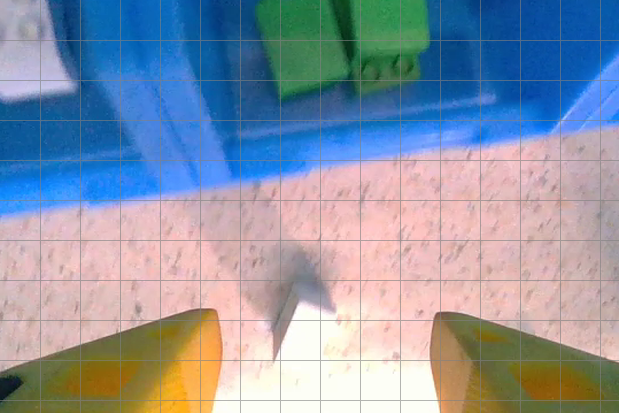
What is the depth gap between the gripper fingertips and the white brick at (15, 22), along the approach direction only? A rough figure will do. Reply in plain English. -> 0.12 m from the fingertips.
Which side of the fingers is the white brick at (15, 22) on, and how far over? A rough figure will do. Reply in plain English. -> Looks like 0.13 m left.
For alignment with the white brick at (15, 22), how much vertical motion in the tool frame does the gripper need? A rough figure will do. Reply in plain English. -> About 0.04 m up.
